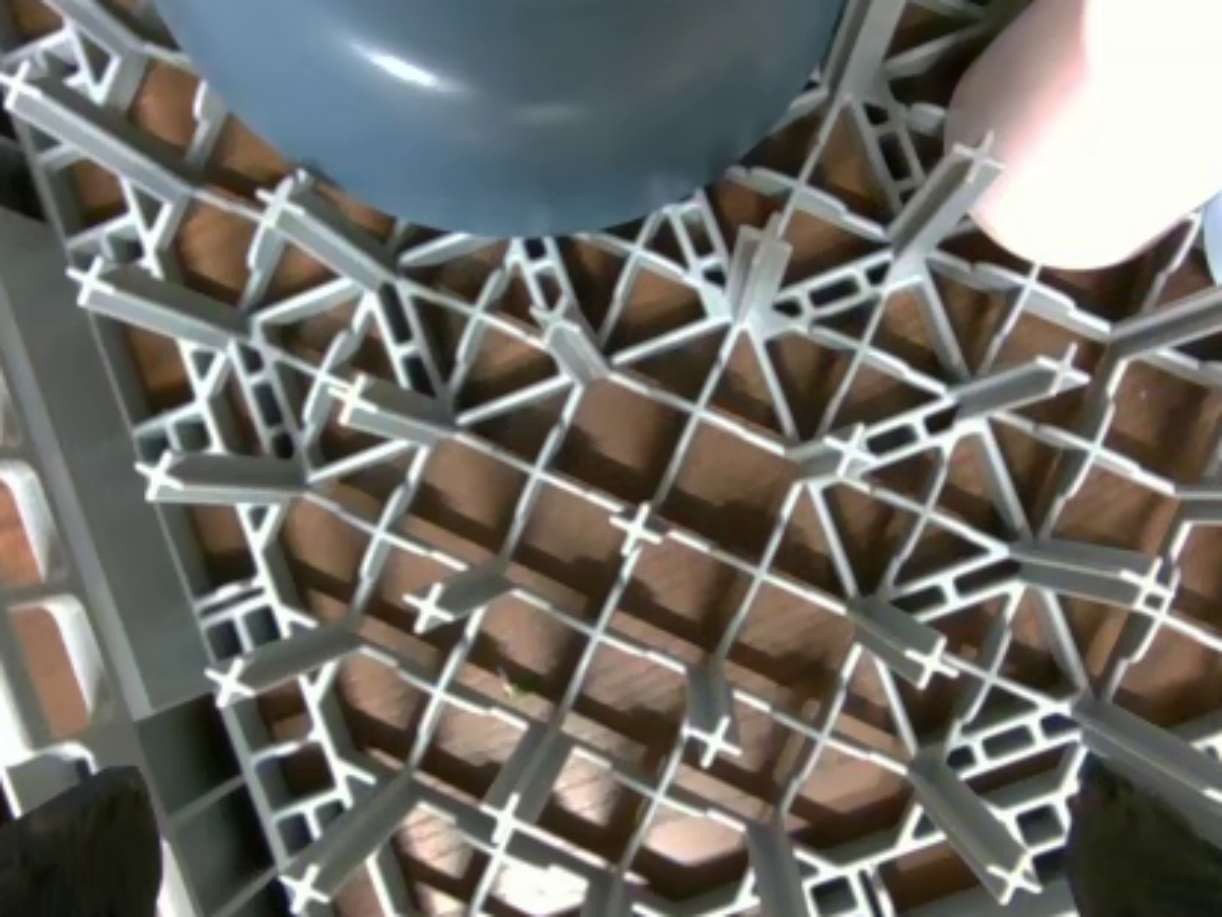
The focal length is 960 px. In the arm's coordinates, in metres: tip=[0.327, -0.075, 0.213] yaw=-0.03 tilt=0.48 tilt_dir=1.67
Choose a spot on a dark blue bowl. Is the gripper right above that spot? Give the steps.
Dark blue bowl: at (516, 99)
Going straight down, the gripper lands at: (669, 630)
Gap right in the image ≈ -0.035 m
Gap up in the image ≈ 0.134 m
Image right, in the arm's axes = (cos(yaw), sin(yaw)) = (cos(-0.03), sin(-0.03)) = (1.000, -0.030)
Image up, in the arm's axes = (-sin(yaw), cos(yaw)) = (0.030, 1.000)
Move = gap right * image right + gap up * image up = -0.035 * (1.000, -0.030) + 0.134 * (0.030, 1.000) = (-0.031, 0.135) m
Target = tip + move = (0.327, -0.075) + (-0.031, 0.135) = (0.296, 0.060) m
Distance to move = sqrt((-0.031)^2 + 0.135^2) = 0.139 m
Lined up (within 0.02 m)? 0.139 >= 0.02, so no
